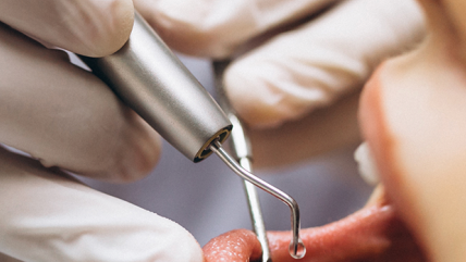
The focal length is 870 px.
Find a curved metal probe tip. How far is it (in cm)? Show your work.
Position in the image: (273, 192)
Edges: (215, 141), (304, 256)
Span in pixels = √((304 − 215)² + (256 − 141)²) = 145 px
Actual span ≈ 2.7 cm
Depth = focal length × actual span / span in pixels = 870 × 2.7 / 145 = 16.2 cm
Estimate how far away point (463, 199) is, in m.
0.149
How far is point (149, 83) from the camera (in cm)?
16.1
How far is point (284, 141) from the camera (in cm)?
19.5
